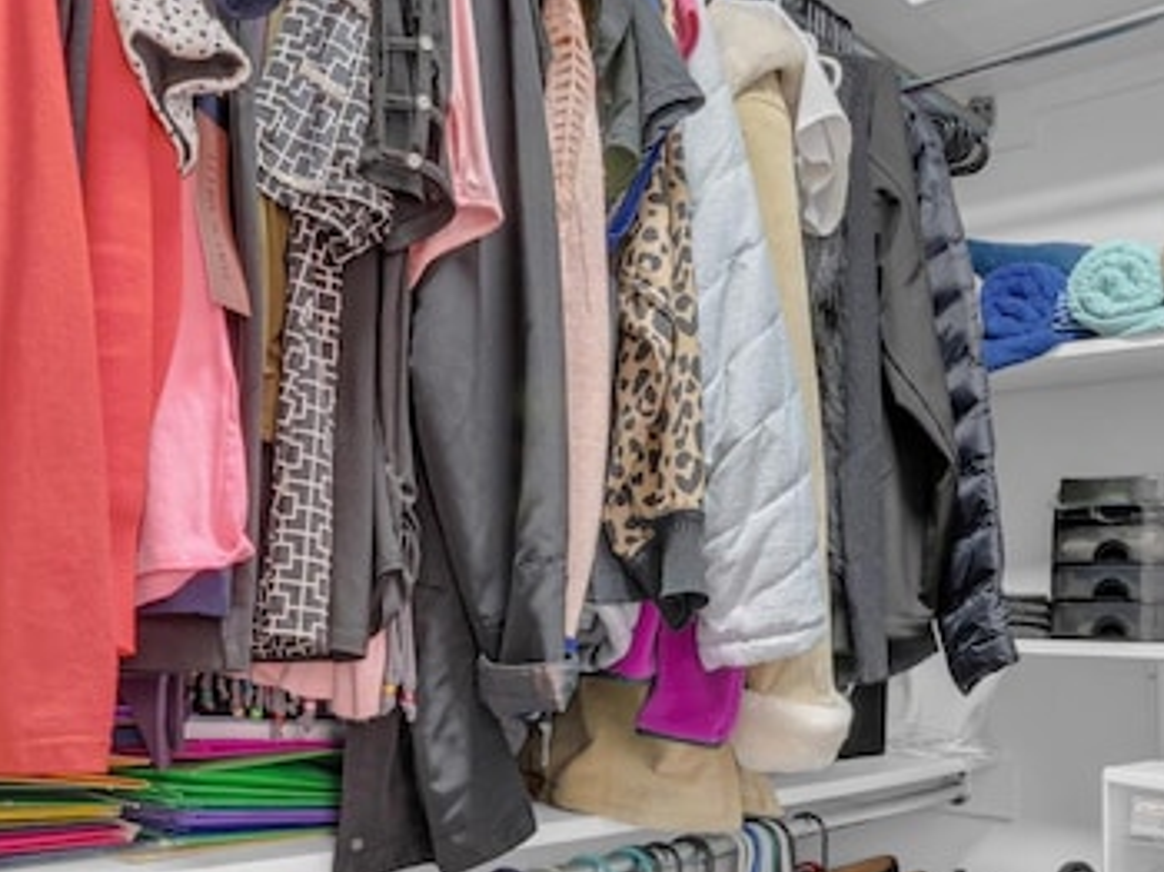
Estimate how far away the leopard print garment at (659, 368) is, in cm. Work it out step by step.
Edges: (670, 134), (650, 598)
Physical size ≈ 40.5 cm
Size in the image = √((670 − 650)² + (598 − 134)²) = 464 px
Focal length ≈ 1380 px
Distance = focal length × physical size / size in the image = 1380 × 40.5 / 464 = 120.5 cm
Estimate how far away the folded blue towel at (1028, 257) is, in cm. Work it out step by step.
Edges: (969, 246), (1089, 250)
Physical size ≈ 18.5 cm
Size in the image = √((1089 − 969)² + (250 − 246)²) = 120 px
Distance = focal length × physical size / size in the image = 1380 × 18.5 / 120 = 212.8 cm
